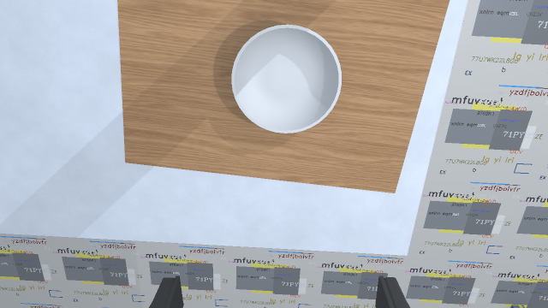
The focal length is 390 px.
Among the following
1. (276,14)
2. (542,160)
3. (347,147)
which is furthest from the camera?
(542,160)

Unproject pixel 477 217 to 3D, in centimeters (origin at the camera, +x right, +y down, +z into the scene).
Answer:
(68.3, 21.4, 132.6)

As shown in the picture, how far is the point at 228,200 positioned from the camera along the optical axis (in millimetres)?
486

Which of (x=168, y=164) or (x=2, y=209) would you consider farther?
(x=2, y=209)

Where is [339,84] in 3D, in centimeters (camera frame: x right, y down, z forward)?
(6.6, -7.0, 39.6)

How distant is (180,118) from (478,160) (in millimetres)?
1091

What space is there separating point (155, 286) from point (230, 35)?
1.312 m

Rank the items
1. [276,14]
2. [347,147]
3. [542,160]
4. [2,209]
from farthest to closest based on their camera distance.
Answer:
[542,160] → [2,209] → [347,147] → [276,14]

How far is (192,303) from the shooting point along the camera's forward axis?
1519 millimetres

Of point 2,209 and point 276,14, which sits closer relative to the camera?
point 276,14

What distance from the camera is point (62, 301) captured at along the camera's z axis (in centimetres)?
153.0

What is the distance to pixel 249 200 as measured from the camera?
48.6 cm

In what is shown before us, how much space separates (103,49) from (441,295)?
1.475 m

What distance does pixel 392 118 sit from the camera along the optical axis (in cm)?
43.6

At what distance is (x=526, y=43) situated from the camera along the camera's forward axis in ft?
3.562

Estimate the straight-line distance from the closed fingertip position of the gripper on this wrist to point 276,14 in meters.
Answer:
0.324

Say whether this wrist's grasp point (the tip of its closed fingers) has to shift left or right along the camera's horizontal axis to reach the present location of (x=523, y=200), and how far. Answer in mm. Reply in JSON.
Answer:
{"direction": "right", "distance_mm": 816}

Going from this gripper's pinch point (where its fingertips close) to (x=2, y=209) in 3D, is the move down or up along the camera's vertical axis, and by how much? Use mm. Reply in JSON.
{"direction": "down", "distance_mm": 26}

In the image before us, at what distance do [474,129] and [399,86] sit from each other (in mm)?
906

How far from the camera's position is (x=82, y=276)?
4.845 ft

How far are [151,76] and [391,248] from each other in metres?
0.362

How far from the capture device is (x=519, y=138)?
120.4cm

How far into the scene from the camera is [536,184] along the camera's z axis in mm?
1268

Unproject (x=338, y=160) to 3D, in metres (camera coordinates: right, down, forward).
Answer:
(0.074, 0.008, 0.460)

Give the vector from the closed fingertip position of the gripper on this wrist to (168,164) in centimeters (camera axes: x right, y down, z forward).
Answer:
(-12.7, -3.2, 34.1)

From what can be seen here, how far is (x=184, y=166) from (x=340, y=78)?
0.683 feet

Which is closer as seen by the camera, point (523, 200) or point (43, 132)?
point (43, 132)
